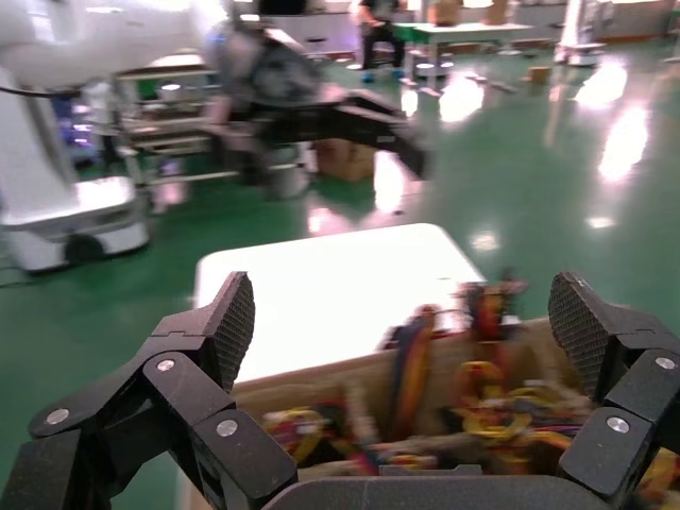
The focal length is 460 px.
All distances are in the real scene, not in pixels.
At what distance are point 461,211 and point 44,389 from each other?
83.25 inches

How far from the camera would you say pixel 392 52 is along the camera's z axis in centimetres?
593.8

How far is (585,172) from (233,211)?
91.21 inches

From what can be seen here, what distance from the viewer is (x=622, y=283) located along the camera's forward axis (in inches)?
77.70

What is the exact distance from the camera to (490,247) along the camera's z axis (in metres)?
2.295

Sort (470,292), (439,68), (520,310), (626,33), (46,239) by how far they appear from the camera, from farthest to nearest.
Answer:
(626,33) > (439,68) > (46,239) > (520,310) > (470,292)

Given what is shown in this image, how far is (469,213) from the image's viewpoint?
2.618 metres

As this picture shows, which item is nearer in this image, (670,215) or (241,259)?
(241,259)

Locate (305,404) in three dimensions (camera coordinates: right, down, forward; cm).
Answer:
(-2.9, 12.6, 39.3)

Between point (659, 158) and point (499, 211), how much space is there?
5.068 ft

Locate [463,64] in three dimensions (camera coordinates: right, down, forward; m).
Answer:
(1.711, -2.632, 6.304)

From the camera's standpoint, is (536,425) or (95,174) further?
(95,174)

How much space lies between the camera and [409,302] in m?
0.911

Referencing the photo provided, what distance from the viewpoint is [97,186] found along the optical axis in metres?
2.398

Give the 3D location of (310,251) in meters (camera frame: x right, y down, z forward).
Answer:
(-0.067, -0.008, 1.092)

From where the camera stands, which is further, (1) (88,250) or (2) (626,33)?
(2) (626,33)

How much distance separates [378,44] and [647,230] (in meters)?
4.509

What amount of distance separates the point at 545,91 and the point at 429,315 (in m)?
5.266

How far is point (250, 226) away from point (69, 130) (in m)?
1.954

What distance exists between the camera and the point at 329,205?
9.215 feet

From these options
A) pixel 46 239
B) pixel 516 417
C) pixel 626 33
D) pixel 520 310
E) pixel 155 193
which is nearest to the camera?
pixel 516 417

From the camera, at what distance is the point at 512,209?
103.26 inches

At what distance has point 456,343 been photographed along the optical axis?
1.383ft
